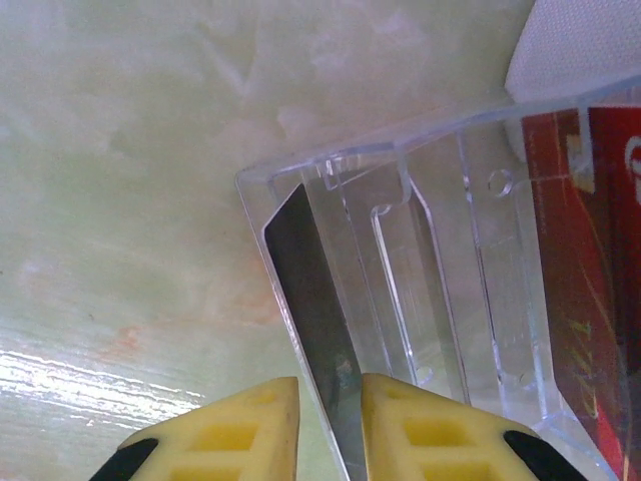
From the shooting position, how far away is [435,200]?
14.5 cm

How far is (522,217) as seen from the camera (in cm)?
15.4

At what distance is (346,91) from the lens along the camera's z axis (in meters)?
0.129

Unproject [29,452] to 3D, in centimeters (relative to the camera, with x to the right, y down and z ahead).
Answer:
(-9.3, 6.7, 12.3)

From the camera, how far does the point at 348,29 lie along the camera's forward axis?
125mm

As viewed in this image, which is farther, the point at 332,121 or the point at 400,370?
the point at 400,370

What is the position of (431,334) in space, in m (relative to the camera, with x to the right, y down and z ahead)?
(0.044, 0.038, 0.158)

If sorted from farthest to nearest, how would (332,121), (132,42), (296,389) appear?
(332,121)
(132,42)
(296,389)

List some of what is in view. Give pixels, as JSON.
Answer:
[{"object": "red credit card", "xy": [591, 261]}, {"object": "dark grey credit card", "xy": [305, 291]}, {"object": "clear plastic tray", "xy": [441, 230]}]

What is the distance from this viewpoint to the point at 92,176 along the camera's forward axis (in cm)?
11.2

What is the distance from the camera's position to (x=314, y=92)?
0.126 m

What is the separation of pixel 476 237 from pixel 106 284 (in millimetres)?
132

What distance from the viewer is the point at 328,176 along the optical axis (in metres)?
0.131

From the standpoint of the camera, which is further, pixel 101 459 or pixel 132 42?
pixel 101 459

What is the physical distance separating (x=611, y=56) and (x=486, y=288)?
90mm

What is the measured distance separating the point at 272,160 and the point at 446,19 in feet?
0.255

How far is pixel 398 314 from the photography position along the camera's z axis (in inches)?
5.93

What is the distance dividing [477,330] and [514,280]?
0.085 ft
